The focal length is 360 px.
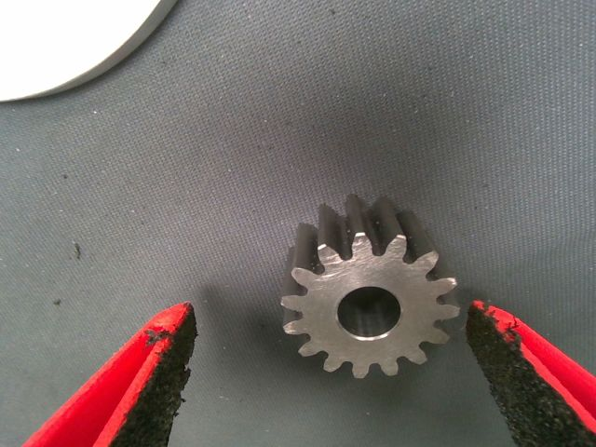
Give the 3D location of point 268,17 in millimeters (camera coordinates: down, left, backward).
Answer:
(-49, 7, -81)

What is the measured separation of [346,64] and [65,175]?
8.2 centimetres

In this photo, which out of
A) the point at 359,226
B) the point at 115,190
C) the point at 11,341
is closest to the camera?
the point at 359,226

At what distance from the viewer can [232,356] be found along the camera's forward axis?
125 mm

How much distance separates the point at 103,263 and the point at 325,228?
72 mm

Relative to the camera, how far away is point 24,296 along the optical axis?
0.12m

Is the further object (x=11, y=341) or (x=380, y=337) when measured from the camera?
(x=11, y=341)

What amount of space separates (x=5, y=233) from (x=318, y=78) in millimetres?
104

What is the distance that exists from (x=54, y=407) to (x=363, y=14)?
0.17 m

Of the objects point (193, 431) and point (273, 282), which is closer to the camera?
point (273, 282)

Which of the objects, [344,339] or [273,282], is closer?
[344,339]

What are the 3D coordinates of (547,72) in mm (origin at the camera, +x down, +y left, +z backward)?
(-37, -58, -83)

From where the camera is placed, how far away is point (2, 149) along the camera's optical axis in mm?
97

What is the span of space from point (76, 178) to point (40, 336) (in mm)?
65

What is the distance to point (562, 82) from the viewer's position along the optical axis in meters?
0.08

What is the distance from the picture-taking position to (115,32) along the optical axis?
79 millimetres

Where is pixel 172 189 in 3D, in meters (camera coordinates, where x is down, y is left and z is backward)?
(-0.011, 0.036, -0.100)

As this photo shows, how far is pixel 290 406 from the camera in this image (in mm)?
134

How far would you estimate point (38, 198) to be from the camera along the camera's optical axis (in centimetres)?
10.3

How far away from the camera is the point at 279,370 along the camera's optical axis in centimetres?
12.6

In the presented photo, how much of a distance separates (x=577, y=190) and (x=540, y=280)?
2.8 centimetres

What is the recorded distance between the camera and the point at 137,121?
93 mm

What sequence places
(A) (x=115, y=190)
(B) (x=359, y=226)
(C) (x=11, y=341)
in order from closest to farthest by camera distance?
(B) (x=359, y=226), (A) (x=115, y=190), (C) (x=11, y=341)
